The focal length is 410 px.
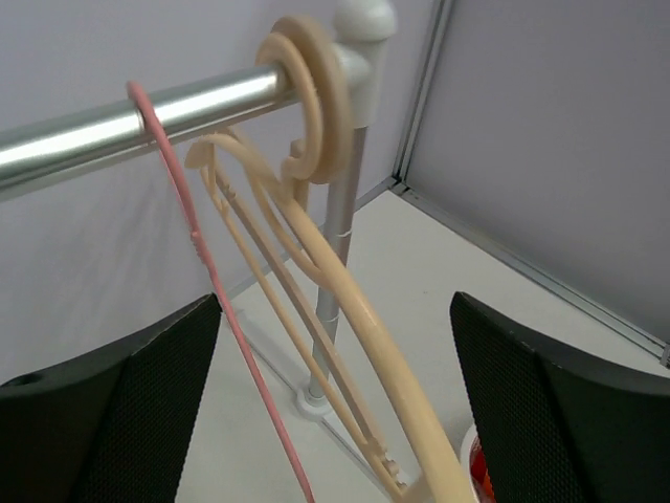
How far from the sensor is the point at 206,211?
1.823ft

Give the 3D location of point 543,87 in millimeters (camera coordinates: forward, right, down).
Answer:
(696, 352, -287)

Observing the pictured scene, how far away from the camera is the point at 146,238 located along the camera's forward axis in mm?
499

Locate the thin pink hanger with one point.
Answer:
[209,272]

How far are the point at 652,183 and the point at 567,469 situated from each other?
2.509ft

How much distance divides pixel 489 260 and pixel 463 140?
10.06 inches

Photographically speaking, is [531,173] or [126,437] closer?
[126,437]

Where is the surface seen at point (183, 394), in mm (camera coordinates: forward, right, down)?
(117, -45, 40)

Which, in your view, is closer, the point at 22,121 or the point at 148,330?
the point at 148,330

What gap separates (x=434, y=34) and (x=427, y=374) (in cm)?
60.8

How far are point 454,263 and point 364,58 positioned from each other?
669mm

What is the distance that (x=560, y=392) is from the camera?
7.9 centimetres

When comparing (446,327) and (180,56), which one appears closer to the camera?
(180,56)

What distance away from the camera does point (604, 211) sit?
73.4 centimetres

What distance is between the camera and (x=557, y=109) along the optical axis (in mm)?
699

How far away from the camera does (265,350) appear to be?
637 mm

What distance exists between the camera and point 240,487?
20.36 inches

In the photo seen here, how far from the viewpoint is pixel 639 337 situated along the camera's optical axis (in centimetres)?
76.4
